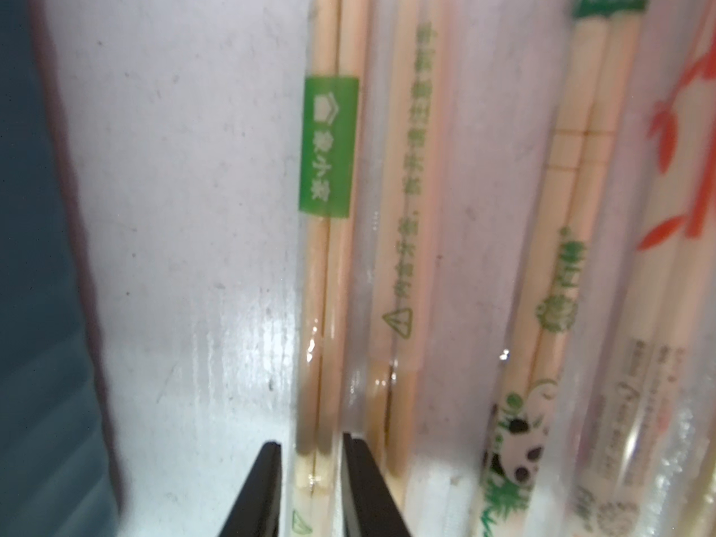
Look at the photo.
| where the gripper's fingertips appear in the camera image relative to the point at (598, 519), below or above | above |
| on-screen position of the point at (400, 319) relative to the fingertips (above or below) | above |
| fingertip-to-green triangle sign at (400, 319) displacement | right by 18 mm, up by 34 mm, forward by 9 mm |
